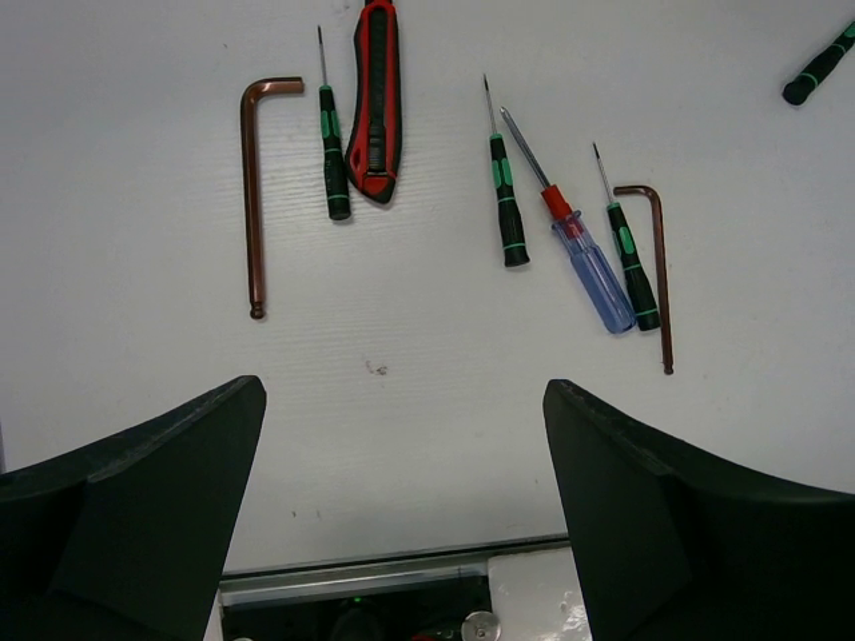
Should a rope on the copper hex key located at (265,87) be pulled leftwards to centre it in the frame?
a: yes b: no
b
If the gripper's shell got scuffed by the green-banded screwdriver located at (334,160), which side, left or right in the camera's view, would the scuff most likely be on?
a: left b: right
a
